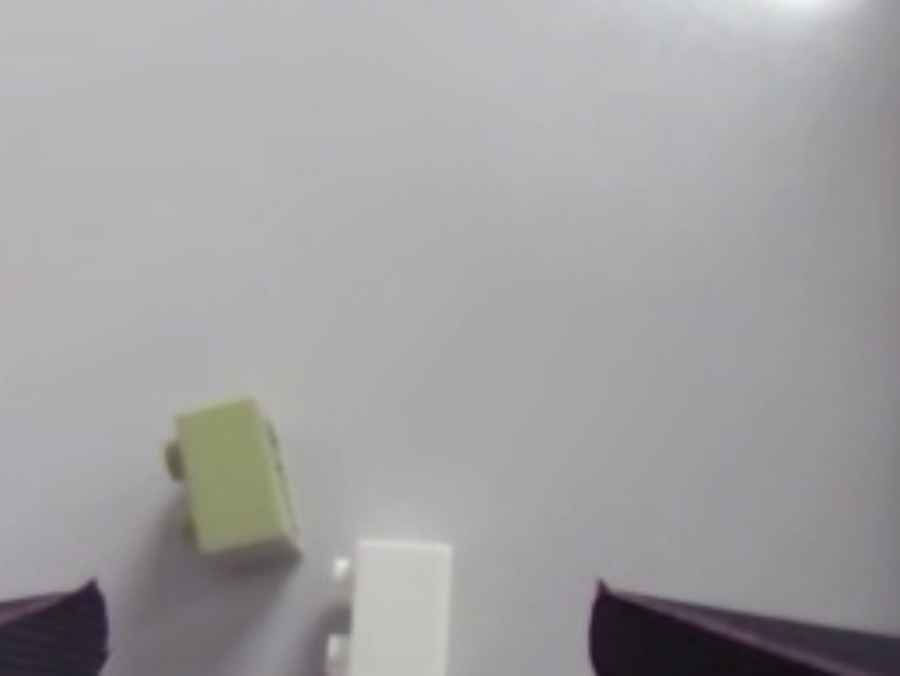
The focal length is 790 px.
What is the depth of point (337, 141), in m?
0.228
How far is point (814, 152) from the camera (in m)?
0.222
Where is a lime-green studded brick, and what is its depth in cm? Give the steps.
Position in the image: (225, 460)
Edges: (210, 407), (246, 550)
Size in pixels = sqrt((246 - 210)**2 + (550 - 407)**2) = 147 px
Actual size ~ 3.2 cm
Distance = focal length * actual size / size in pixels = 790 * 3.2 / 147 = 17.2 cm
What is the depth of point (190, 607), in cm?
18.7
